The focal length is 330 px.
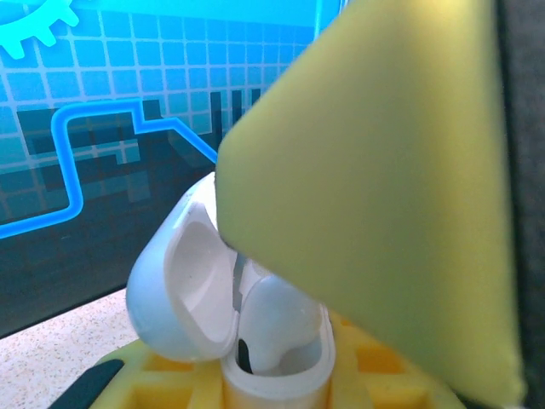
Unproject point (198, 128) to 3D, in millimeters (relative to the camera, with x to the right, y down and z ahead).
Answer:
(-122, -125, 547)

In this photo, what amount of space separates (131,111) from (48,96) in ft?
0.327

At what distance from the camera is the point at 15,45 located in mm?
363

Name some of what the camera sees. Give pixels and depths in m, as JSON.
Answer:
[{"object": "white charging case", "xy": [274, 378], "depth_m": 0.054}]

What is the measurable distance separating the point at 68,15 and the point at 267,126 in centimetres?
47.1

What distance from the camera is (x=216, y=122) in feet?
1.857

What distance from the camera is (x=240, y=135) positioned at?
0.043 meters

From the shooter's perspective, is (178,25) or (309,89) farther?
(178,25)

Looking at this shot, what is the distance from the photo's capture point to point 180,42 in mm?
481

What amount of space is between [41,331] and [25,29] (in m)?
0.386

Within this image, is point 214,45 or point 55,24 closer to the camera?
point 55,24

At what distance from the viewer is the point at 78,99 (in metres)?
0.419

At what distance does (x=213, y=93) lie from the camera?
543 mm

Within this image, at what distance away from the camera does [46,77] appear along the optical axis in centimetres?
39.0

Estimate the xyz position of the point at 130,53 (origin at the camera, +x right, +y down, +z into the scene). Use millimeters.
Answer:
(-190, -202, 442)

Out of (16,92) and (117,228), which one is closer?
(16,92)

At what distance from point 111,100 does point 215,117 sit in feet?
0.545

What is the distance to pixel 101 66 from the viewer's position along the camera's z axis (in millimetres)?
424
